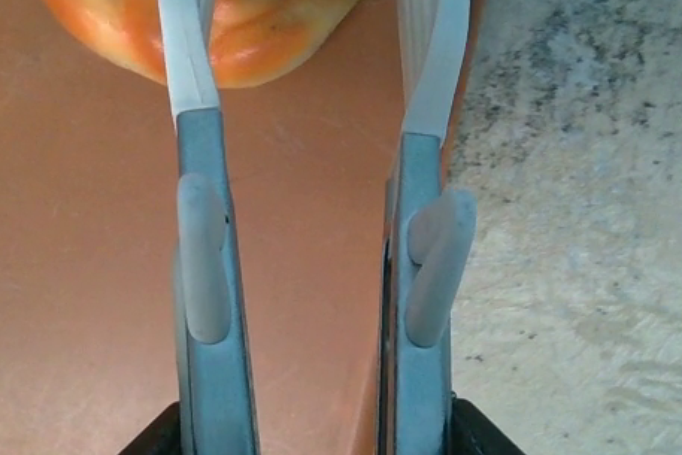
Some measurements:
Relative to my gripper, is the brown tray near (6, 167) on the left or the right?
Left
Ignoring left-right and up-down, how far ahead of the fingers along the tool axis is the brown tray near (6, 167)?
111 millimetres
